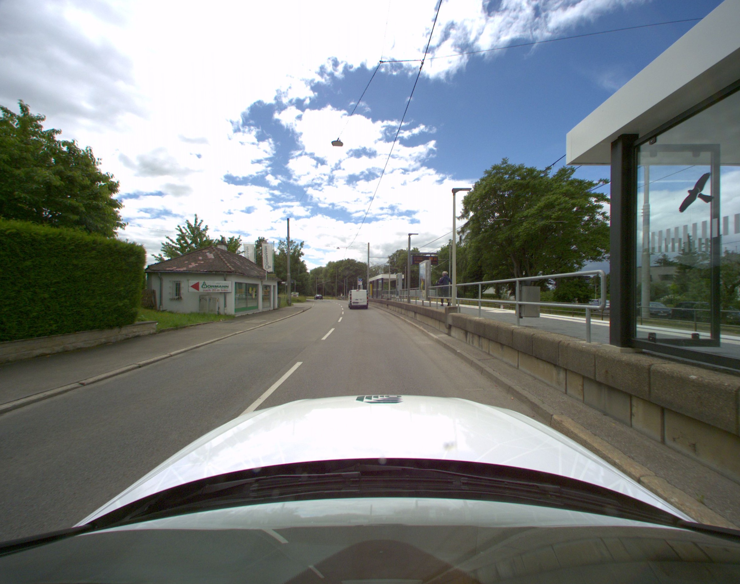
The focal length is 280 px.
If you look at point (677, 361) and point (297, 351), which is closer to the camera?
point (677, 361)

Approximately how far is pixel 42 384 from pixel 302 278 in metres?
51.2

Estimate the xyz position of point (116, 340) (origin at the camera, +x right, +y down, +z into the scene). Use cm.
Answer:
(-776, 148, 829)

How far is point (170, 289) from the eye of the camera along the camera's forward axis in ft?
52.1

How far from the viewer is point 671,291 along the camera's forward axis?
52.1m

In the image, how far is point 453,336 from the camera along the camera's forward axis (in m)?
8.62

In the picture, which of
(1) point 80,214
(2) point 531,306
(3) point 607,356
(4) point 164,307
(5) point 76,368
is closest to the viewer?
(3) point 607,356

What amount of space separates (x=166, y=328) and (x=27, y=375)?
5334mm

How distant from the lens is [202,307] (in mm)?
15571

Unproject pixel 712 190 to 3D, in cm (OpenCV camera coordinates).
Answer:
(357, -105, 293)

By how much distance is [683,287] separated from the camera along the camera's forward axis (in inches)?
2005

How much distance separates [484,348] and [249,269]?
1887 cm

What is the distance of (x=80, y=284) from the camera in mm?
7017

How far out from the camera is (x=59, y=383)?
4904mm

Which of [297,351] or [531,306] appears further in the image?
[297,351]

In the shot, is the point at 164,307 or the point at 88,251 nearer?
the point at 88,251

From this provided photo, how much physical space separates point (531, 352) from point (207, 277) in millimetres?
16907

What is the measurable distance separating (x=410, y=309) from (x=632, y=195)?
12.9 metres

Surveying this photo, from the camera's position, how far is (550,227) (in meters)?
24.6

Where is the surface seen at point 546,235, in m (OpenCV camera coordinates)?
(17.44, -5.56, 28.14)

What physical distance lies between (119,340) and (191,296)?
26.8 feet

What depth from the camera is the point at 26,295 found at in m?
5.99

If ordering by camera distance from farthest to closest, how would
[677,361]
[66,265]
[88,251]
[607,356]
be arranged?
[88,251]
[66,265]
[607,356]
[677,361]
